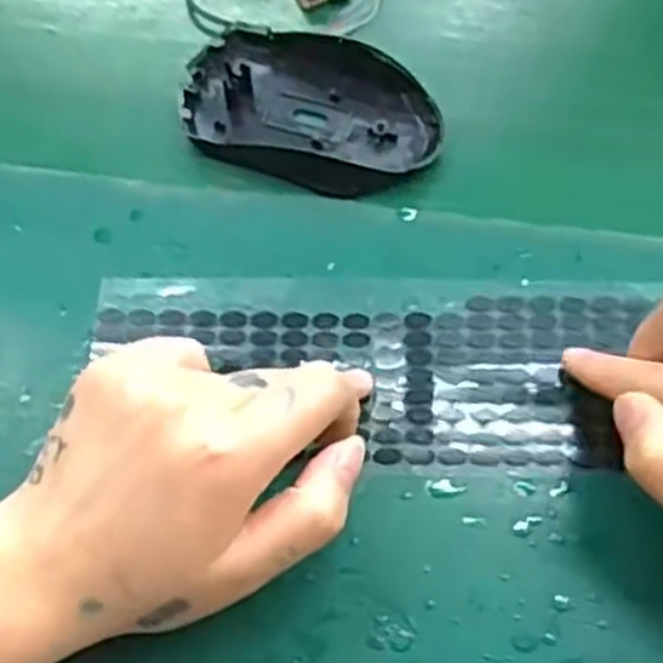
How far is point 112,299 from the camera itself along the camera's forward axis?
37.0cm

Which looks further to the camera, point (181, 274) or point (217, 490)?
point (181, 274)

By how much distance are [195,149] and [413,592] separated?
217 millimetres

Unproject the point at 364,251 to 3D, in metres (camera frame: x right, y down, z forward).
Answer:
(0.013, -0.032, 0.380)

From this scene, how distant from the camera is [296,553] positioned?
27.0 centimetres

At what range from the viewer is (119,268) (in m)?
0.377

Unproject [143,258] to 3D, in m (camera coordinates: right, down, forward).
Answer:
(-0.078, -0.029, 0.378)

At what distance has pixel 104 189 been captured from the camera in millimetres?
390

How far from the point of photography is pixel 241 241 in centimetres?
38.0

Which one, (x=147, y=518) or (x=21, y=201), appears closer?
(x=147, y=518)

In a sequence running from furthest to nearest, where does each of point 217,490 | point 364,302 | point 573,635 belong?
1. point 364,302
2. point 573,635
3. point 217,490

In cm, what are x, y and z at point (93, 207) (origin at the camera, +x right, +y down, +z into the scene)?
(-10.1, -5.1, 38.8)

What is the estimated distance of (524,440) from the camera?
13.49 inches

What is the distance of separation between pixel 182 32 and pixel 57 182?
4.10 inches

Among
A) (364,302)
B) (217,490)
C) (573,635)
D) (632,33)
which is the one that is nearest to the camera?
(217,490)

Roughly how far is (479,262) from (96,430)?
17.6 cm

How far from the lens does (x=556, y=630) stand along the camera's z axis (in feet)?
1.029

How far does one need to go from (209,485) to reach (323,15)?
26.8cm

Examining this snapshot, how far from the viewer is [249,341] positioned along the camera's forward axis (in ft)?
1.184

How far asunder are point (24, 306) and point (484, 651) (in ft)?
0.744

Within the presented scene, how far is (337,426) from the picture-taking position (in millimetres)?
297

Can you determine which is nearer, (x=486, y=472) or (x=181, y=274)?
(x=486, y=472)

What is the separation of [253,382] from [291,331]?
78 millimetres
